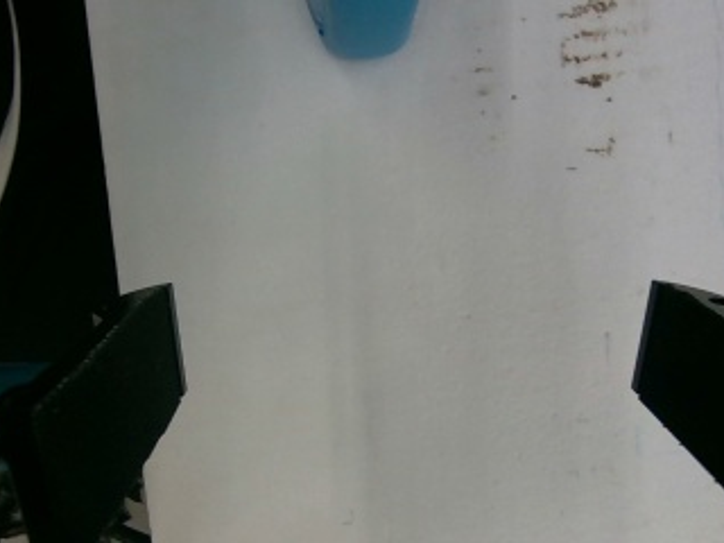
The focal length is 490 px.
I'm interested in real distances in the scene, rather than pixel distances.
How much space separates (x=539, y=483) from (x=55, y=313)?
0.26 meters

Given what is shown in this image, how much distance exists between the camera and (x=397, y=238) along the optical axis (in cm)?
24.0

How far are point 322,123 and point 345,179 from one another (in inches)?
1.14

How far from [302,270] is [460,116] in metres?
0.11

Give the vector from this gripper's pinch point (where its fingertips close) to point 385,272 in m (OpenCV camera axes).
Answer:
(0.004, -0.006, 0.128)

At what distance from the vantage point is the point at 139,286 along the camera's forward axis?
23.6 cm

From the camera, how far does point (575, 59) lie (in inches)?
9.34

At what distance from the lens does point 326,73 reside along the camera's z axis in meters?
0.23

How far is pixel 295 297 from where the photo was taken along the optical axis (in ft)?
0.79

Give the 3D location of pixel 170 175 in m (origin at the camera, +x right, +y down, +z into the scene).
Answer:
(-0.092, -0.046, 0.234)

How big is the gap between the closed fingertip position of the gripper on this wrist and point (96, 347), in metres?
0.06

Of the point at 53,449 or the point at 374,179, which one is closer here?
the point at 53,449

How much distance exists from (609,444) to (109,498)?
9.79 inches

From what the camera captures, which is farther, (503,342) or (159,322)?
(503,342)

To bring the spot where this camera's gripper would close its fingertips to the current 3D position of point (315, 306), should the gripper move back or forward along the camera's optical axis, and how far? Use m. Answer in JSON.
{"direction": "forward", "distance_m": 0.128}

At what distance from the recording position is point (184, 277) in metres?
0.24

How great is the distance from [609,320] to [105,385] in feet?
0.78

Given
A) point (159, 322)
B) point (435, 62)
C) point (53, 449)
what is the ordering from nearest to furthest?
point (53, 449), point (159, 322), point (435, 62)

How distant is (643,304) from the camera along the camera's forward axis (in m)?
0.25

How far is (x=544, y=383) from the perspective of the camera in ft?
0.81

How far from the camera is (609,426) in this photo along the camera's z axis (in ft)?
0.82

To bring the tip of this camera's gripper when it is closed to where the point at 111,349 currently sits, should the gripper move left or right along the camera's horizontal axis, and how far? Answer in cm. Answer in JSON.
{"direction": "left", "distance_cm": 4.5}

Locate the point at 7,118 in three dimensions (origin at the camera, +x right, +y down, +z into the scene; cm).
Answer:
(-17.4, -7.5, 23.6)

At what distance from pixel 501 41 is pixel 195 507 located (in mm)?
274

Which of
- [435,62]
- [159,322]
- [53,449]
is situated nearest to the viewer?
[53,449]

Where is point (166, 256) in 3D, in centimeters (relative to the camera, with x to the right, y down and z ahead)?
(-9.5, -0.7, 23.6)

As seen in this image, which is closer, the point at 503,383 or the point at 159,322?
the point at 159,322
